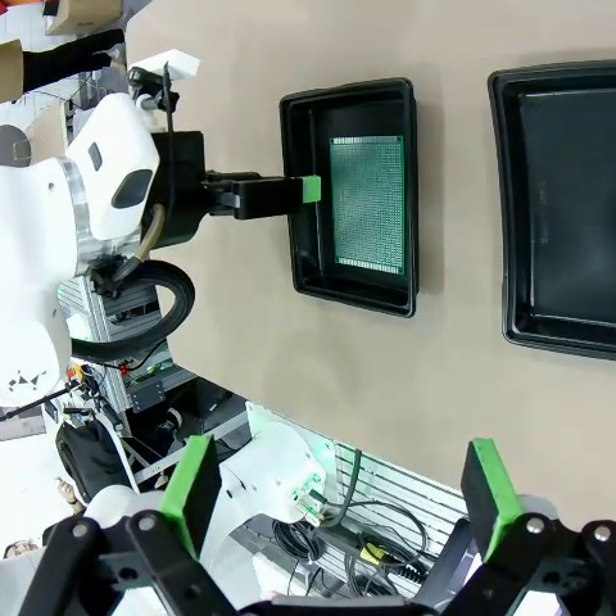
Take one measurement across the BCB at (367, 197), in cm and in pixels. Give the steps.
Actual size: about 12.0 cm
Edges: (366, 136), (370, 268)
Size in the image = sqrt((370 - 366)^2 + (268 - 136)^2) = 132 px
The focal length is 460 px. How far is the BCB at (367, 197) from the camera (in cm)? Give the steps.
Depth = focal length * actual size / size in the image = 460 * 12.0 / 132 = 41.8 cm
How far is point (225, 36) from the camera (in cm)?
44.5
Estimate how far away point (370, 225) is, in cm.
40.6
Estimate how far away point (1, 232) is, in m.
0.22
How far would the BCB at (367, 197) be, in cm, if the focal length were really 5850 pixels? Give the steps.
Depth = focal length * actual size / size in the image = 5850 * 12.0 / 132 = 531.8 cm
